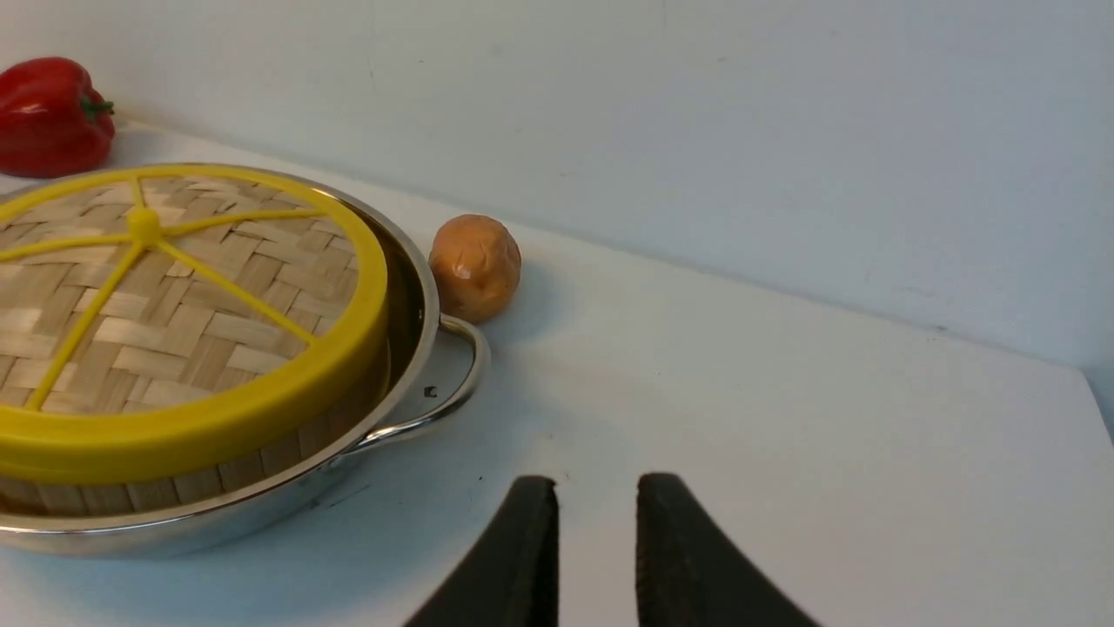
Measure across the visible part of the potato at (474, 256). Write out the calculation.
Real size ≈ 7.1 cm
Edge pixels: (464, 215), (490, 318)
Size in pixels = √((490 - 464)² + (318 - 215)²) = 106 px
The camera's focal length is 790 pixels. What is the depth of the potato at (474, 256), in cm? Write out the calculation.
Distance from the camera = focal length × real size / size in pixels = 790 × 7.1 / 106 = 52.9 cm
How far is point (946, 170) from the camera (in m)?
0.530
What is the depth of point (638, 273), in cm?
60.7
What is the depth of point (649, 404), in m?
0.503
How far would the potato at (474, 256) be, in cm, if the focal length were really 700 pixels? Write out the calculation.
Distance from the camera = focal length × real size / size in pixels = 700 × 7.1 / 106 = 46.9 cm
